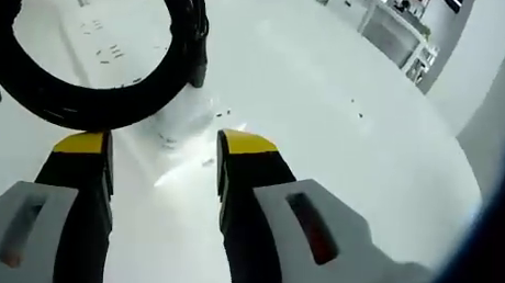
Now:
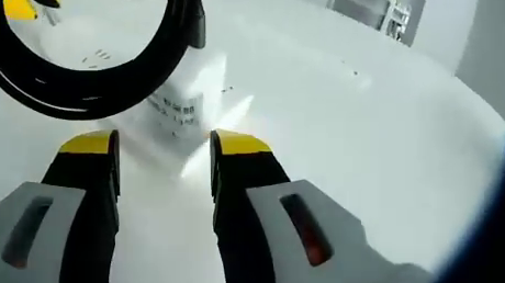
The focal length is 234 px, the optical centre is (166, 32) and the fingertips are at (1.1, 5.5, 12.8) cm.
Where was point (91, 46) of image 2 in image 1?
[108, 39]
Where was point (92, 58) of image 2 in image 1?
[106, 52]
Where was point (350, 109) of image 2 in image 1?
[341, 154]
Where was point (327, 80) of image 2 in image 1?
[330, 117]
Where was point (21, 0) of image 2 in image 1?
out of view
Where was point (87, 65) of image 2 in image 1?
[99, 59]
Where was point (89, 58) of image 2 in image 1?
[103, 52]
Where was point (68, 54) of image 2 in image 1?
[84, 40]
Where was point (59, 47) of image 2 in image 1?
[78, 30]
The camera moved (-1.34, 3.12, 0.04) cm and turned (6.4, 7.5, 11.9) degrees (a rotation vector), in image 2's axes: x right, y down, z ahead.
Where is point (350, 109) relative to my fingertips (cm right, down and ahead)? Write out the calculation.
In image 1: (341, 154)
Lens distortion: too large to triangulate
Depth ≈ 21.4 cm
Right of the camera ≈ 23.3 cm
Down from the camera ≈ 9.7 cm
From the fingertips = (right, down, depth) - fingertips = (23.3, 9.7, 21.4) - (1.1, 5.5, 12.8) = (22.2, 4.2, 8.6) cm
Between the fingers? no
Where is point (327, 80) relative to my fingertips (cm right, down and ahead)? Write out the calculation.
In image 1: (330, 117)
Lens distortion: significant, but it mostly cancels in the depth
Without the rotation = (330, 117) rotated by (-6.4, -7.5, -11.9) degrees = (309, 107)
Disparity in y = 107 - 80 = 27 px
Pixels from centre = 107 - 32 = 75 px
Depth = (focal length × move down - pixels from centre × move ahead) / disparity = (234 × 3.12 - 75 × 0.04) / 27 = (730.08 - 3) / 27 = 727.08 / 27 = 26.9 cm
Right of the camera ≈ 23.0 cm
Down from the camera ≈ 6.8 cm
From the fingertips = (right, down, depth) - fingertips = (23.0, 6.8, 26.9) - (1.1, 5.5, 12.8) = (21.9, 1.3, 14.1) cm
Between the fingers? no
